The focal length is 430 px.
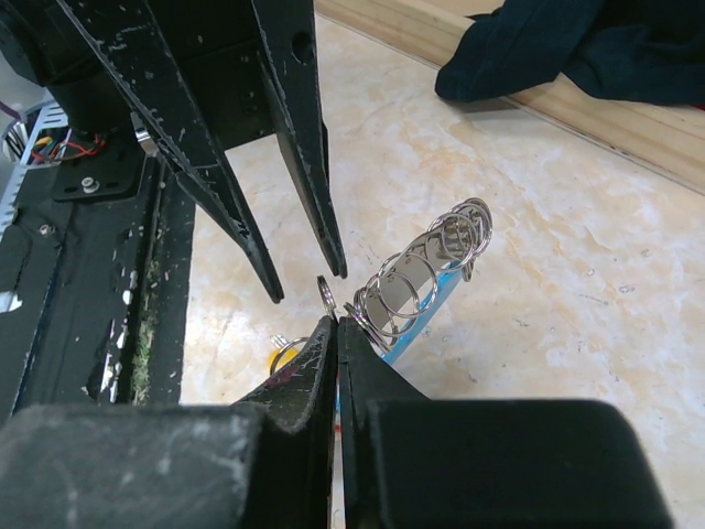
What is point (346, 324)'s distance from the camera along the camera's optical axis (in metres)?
0.133

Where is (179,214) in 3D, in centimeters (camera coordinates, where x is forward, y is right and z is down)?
(37.3, -15.0, -4.7)

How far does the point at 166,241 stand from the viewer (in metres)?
0.359

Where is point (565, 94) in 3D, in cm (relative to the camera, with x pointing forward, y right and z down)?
(35.8, 17.9, -14.6)

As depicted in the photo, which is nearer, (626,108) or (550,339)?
(550,339)

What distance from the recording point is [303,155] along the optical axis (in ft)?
0.484

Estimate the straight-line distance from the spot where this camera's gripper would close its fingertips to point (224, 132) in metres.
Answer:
0.098

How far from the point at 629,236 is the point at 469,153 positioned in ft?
0.463

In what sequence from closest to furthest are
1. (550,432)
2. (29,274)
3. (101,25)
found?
(550,432)
(101,25)
(29,274)

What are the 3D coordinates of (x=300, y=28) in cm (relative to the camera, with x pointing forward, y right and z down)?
(13.3, -1.6, -7.5)

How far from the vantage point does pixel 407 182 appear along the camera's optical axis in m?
0.362

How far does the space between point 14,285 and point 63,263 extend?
3.5cm

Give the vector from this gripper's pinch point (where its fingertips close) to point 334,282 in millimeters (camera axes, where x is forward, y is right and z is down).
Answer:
(166, -9, -10)

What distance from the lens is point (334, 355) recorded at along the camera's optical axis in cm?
11.3

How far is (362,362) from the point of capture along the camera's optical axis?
10.1 centimetres

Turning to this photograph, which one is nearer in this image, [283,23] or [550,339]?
[283,23]

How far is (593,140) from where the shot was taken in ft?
1.221

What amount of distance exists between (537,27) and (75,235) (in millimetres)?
402

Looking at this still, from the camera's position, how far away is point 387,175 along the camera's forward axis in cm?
36.7

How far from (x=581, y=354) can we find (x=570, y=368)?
0.043 ft

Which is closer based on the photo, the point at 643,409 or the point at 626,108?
the point at 643,409

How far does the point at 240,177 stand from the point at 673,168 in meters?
0.355

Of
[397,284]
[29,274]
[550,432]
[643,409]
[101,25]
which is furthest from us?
[29,274]

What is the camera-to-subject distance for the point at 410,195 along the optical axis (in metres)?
0.354

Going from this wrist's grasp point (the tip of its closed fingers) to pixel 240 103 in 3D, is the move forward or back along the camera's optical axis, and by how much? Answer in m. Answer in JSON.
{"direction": "forward", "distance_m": 0.022}

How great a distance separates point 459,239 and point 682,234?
0.860 ft

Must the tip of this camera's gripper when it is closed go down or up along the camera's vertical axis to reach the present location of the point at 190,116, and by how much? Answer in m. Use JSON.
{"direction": "up", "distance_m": 0.068}
